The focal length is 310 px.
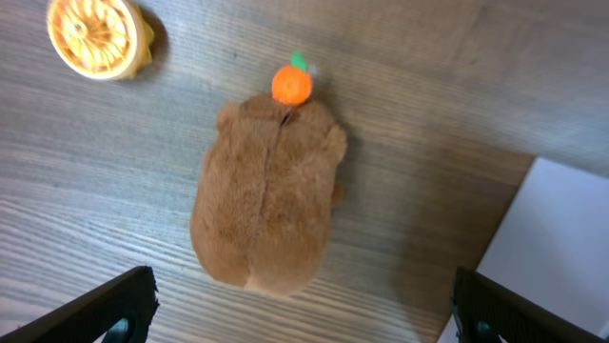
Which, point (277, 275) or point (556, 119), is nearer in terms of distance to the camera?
point (277, 275)

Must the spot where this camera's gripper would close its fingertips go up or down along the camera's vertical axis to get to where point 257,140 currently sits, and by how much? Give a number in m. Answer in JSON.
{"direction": "up", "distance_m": 0.050}

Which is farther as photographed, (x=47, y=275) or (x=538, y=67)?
(x=47, y=275)

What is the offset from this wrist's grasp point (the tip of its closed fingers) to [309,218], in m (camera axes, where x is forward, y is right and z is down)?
(0.067, 0.003, -0.009)

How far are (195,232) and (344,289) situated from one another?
141mm

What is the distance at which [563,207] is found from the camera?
0.746 ft

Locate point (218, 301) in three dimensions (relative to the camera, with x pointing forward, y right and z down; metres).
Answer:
(0.256, -0.073, 0.108)

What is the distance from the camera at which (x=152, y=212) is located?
0.767 feet

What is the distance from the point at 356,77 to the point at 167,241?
187 millimetres

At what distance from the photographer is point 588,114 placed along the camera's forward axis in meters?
0.209

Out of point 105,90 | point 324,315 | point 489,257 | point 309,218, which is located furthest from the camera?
point 324,315

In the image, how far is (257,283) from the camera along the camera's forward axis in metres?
0.170

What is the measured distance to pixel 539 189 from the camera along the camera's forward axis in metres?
0.222

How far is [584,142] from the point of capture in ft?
0.704

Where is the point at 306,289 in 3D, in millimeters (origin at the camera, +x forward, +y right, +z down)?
(252, 1, 95)

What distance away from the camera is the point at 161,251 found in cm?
24.3

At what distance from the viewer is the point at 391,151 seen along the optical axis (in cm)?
21.8

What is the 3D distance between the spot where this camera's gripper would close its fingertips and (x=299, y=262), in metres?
0.075

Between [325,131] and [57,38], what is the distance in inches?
6.51

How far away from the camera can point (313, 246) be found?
16.8 centimetres

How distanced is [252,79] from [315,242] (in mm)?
114

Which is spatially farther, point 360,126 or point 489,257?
point 489,257

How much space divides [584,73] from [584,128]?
3.7 centimetres

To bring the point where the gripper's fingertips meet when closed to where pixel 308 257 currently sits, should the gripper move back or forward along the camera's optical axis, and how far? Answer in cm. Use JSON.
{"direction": "forward", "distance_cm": 7.5}

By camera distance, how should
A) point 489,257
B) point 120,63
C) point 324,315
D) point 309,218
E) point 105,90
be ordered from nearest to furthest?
point 309,218 < point 120,63 < point 105,90 < point 489,257 < point 324,315

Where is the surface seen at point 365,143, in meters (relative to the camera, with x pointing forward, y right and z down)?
(0.217, 0.042, -0.020)

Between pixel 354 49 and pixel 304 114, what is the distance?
6.5 cm
